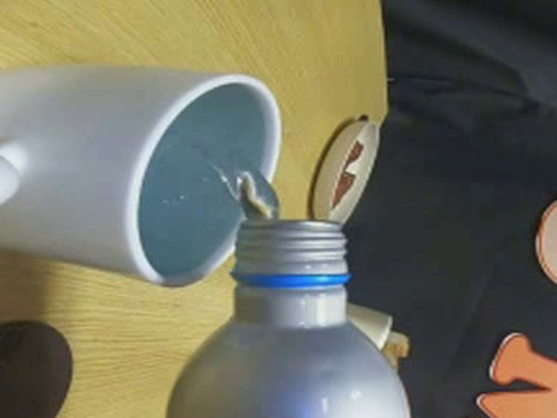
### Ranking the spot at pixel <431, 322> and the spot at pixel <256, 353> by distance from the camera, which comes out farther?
spot at pixel <431, 322>

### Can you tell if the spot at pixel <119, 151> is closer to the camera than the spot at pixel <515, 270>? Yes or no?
yes

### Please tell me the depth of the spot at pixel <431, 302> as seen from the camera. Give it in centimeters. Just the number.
66.7

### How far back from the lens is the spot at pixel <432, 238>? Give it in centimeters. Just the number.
69.4

